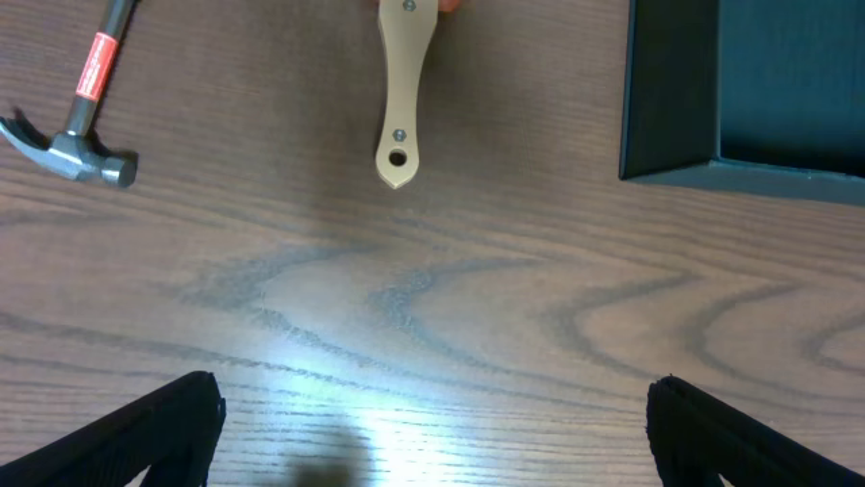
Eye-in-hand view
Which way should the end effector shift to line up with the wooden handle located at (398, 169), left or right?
Confirmed: left.

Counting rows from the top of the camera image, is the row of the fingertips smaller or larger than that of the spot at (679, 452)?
The row number is smaller for the fingertips.

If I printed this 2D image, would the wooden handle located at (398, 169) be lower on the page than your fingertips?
No.

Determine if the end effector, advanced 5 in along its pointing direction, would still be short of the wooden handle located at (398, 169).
yes

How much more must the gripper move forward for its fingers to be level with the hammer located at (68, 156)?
Something like 152 mm.

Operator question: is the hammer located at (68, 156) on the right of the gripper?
no

